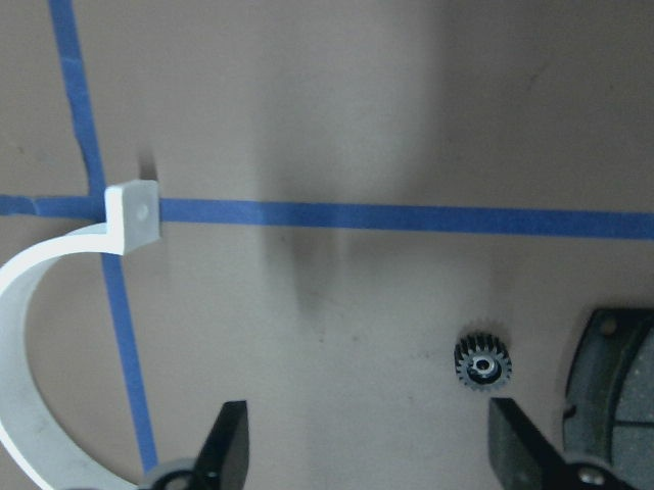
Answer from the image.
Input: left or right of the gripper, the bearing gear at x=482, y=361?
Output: right
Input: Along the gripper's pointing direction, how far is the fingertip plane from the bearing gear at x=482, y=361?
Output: roughly 30 millimeters
